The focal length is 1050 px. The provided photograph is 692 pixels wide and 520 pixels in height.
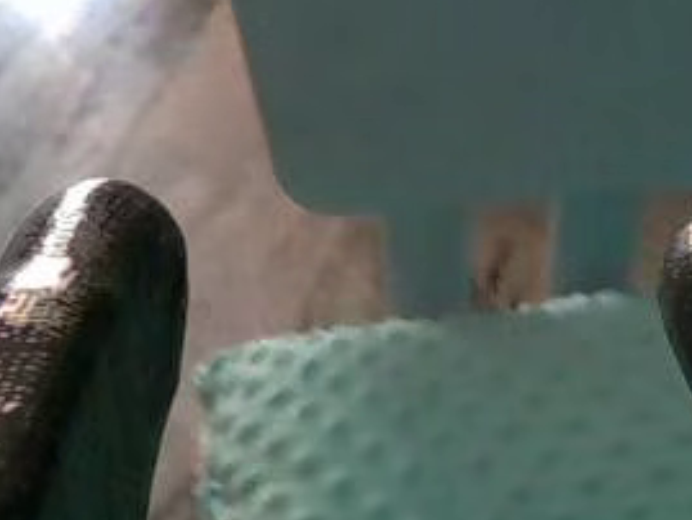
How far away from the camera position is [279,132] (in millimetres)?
507

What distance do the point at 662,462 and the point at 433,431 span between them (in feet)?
0.312

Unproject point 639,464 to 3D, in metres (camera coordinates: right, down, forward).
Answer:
(0.121, 0.084, 0.433)

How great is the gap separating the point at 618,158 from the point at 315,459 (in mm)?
223

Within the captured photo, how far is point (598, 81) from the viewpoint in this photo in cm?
50.7

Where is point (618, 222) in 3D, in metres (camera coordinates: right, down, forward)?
(0.149, -0.020, 0.566)

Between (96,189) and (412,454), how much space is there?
0.362 meters

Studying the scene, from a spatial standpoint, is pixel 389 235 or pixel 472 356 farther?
pixel 389 235

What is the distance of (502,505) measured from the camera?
1.393 feet

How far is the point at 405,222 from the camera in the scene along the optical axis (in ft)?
1.812

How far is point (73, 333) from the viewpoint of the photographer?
0.251ft

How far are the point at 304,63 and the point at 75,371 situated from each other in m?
0.424

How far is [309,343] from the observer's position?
52.0 centimetres

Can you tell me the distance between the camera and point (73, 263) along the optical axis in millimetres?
85

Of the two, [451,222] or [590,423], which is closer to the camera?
[590,423]

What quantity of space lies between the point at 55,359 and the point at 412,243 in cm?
48.9

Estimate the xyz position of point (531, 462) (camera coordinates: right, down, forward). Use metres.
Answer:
(0.077, 0.084, 0.438)

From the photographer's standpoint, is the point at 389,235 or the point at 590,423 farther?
the point at 389,235

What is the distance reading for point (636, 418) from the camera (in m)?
0.449

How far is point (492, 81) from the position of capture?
0.501 m

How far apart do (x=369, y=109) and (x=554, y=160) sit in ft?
0.339
